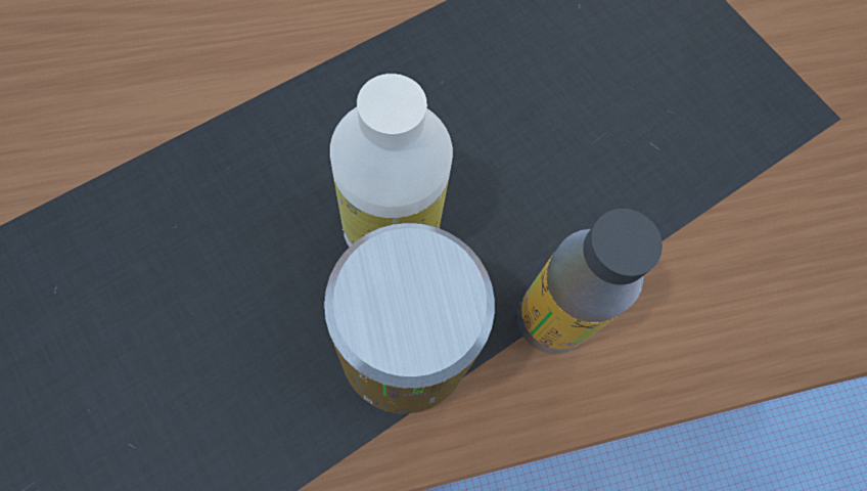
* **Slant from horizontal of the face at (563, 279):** 71°
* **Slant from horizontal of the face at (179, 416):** 0°
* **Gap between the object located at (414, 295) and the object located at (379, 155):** 1.3 cm
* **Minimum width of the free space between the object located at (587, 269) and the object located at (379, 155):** 6.3 cm
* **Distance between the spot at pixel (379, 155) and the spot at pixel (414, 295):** 6.5 cm
